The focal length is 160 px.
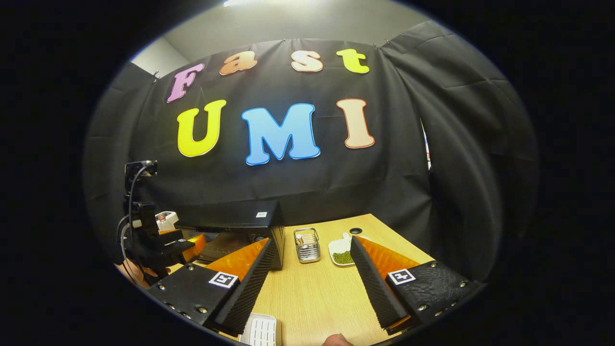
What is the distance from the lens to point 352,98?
0.69 metres

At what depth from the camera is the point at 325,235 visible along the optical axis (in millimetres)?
573

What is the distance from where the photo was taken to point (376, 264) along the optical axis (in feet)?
0.27

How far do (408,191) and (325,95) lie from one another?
69.1 centimetres

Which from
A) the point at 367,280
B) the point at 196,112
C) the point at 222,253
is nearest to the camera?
the point at 367,280

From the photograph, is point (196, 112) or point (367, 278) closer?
point (367, 278)

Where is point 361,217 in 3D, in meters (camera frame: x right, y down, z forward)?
(0.253, 0.224, 0.689)

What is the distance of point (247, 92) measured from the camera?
25.00 inches

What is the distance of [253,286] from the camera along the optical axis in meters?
0.07

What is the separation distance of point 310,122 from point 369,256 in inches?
26.57

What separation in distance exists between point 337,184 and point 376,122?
0.42m

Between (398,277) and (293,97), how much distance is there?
79.5 centimetres

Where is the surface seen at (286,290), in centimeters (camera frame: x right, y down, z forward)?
(-5.7, 32.9, 28.7)

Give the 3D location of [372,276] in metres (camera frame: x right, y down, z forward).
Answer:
(0.041, 0.074, 0.075)

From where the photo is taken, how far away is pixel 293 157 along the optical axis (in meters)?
0.67

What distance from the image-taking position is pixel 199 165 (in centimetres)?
63.2

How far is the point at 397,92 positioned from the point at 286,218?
38.93 inches

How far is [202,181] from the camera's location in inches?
25.18

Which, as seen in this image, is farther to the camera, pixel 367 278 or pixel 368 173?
pixel 368 173

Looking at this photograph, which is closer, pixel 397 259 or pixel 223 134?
pixel 397 259

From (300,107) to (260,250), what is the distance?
0.71 m

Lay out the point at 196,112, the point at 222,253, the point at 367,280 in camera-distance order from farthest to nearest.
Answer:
the point at 196,112
the point at 222,253
the point at 367,280

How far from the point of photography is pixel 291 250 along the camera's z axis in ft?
1.59
